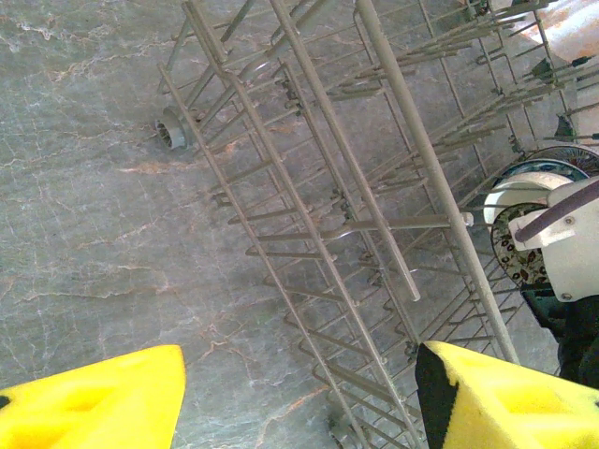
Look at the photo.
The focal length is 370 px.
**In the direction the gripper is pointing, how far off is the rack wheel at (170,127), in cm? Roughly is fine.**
22cm

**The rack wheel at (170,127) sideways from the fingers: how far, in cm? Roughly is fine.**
Left 10cm

